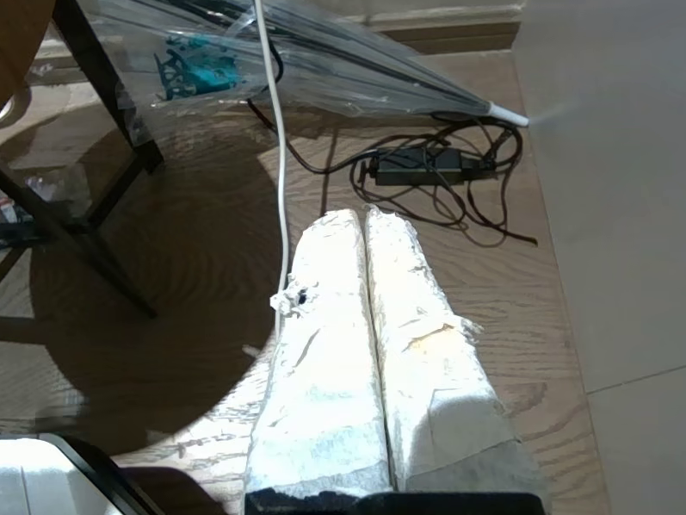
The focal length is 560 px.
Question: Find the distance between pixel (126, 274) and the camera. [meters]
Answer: approximately 0.751m

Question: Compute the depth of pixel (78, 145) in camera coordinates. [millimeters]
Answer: approximately 814mm

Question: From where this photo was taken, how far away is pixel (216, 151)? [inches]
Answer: approximately 32.6in

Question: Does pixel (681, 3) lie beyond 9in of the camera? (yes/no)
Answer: yes

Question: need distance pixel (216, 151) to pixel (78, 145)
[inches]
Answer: approximately 8.2in

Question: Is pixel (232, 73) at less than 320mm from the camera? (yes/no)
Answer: no

